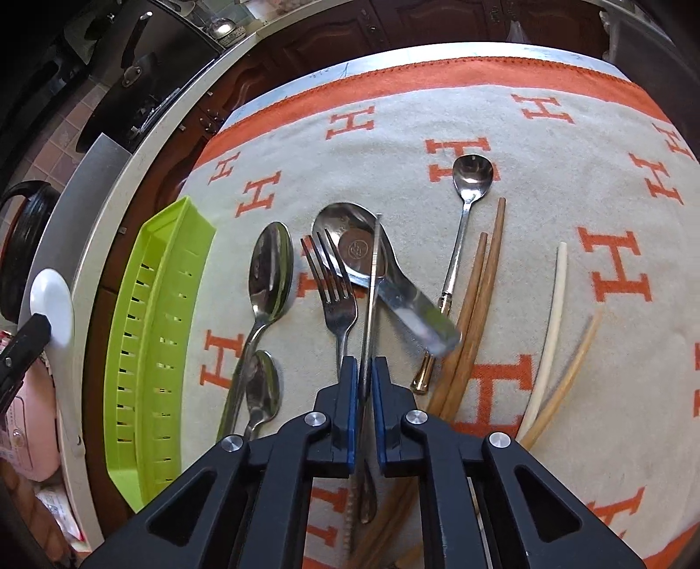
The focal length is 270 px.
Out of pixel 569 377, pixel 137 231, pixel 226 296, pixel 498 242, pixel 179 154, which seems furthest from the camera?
pixel 179 154

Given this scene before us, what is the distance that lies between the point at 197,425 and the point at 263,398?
0.087 m

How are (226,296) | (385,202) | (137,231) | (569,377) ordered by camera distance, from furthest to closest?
(137,231)
(226,296)
(385,202)
(569,377)

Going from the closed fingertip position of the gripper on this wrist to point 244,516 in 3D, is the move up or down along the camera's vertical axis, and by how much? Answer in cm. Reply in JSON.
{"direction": "down", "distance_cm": 2.0}

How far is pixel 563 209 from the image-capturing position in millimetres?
118

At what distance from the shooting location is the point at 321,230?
155mm

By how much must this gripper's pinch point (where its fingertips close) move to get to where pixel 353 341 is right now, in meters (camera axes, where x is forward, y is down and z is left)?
(0.013, -0.015, 0.006)

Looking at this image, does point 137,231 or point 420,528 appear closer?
point 420,528

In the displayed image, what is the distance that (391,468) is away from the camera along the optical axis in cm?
6.5

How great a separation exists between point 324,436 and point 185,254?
0.204 m

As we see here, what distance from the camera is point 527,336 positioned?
11.0 cm

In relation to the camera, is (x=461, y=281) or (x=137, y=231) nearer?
(x=461, y=281)

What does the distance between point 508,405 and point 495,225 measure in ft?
0.307

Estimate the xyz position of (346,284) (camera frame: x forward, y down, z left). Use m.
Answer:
(0.147, -0.009, 0.009)

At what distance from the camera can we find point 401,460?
0.065m

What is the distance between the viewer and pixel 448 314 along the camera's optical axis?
0.417 ft

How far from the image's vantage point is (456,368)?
11.6 cm

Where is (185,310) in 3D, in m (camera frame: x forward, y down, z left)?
(0.196, 0.008, 0.153)

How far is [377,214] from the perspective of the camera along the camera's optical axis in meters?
0.162

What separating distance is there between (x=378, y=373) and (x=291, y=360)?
0.226 feet

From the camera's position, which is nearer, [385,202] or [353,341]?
[353,341]

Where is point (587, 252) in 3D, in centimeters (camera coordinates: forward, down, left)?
(10.7, -2.6, -12.4)

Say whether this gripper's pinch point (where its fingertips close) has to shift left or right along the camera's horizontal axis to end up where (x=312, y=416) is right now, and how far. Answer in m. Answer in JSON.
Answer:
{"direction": "left", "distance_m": 0.017}

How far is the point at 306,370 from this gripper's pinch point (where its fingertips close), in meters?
0.038

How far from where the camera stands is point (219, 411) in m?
0.162

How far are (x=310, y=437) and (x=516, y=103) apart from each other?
26.4 cm
